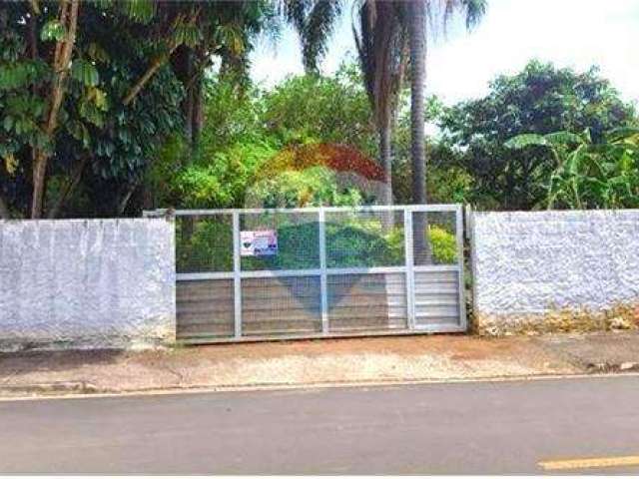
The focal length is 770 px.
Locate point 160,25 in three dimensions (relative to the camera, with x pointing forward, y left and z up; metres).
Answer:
(11.19, 2.31, 3.11)

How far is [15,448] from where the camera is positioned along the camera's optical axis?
5816mm

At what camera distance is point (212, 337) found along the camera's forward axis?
35.4ft

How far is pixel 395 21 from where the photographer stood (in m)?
16.6

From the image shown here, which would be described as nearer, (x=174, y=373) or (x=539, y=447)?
(x=539, y=447)

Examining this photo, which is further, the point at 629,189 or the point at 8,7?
the point at 629,189

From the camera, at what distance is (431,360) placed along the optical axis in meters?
9.55

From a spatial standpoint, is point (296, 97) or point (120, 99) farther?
point (296, 97)

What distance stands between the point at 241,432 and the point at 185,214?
5.16 m

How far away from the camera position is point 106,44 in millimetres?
10953

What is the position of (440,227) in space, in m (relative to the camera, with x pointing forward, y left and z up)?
(11.32, -1.78, 0.18)

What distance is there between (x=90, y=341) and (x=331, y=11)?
1003 centimetres

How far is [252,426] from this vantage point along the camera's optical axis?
6426mm

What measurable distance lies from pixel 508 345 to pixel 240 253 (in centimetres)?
389

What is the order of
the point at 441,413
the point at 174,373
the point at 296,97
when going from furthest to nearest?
1. the point at 296,97
2. the point at 174,373
3. the point at 441,413

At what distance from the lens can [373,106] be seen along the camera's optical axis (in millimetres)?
17344

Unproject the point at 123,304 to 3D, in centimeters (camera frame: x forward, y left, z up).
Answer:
(1043, 265, -88)

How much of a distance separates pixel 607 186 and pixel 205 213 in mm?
6480

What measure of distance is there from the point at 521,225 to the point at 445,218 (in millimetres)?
1095

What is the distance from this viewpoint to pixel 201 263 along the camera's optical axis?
1082cm

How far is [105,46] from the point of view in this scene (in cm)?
1094

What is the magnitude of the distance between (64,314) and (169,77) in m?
4.36

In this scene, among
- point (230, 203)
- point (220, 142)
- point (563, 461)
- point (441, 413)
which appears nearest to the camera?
point (563, 461)
